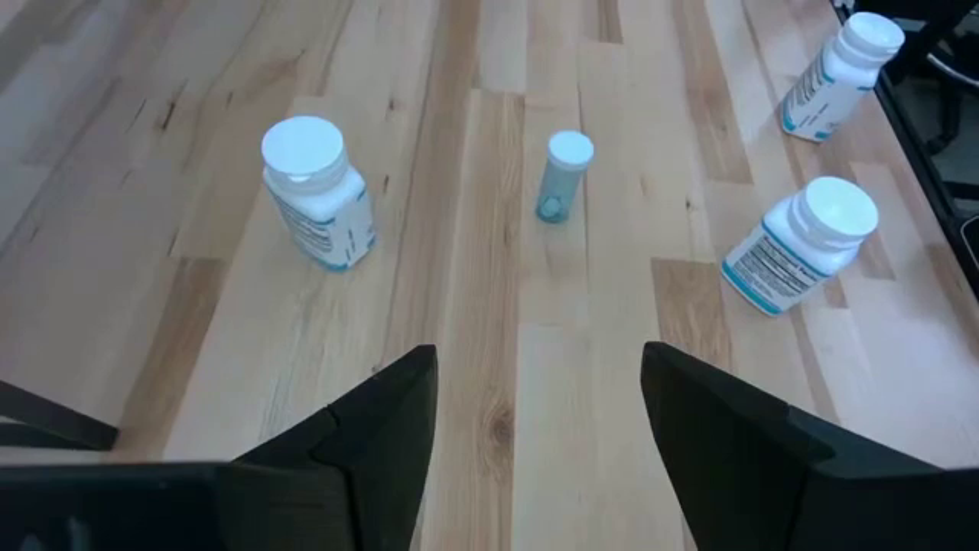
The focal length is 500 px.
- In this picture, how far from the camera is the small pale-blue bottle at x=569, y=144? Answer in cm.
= 28.8
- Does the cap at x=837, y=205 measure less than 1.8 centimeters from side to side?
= no
